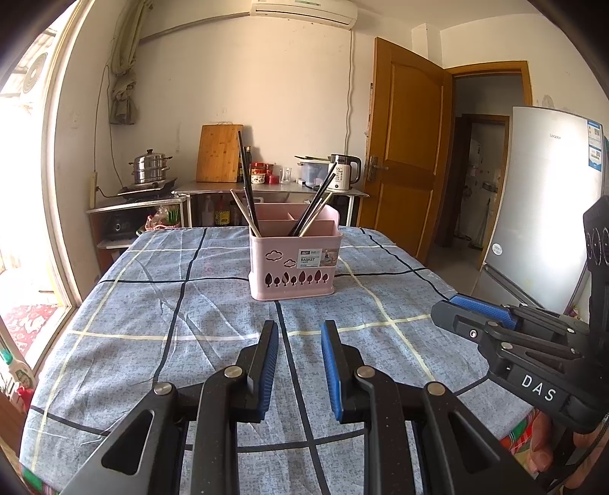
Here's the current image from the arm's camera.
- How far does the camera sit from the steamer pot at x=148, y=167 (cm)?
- 114.1 cm
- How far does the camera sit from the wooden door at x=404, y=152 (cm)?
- 143.5 cm
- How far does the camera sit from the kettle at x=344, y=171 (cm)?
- 132.9 cm
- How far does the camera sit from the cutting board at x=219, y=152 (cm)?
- 145.2 cm
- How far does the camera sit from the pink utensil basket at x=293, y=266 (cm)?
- 37.4 cm
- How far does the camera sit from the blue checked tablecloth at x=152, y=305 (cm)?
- 32.7 cm
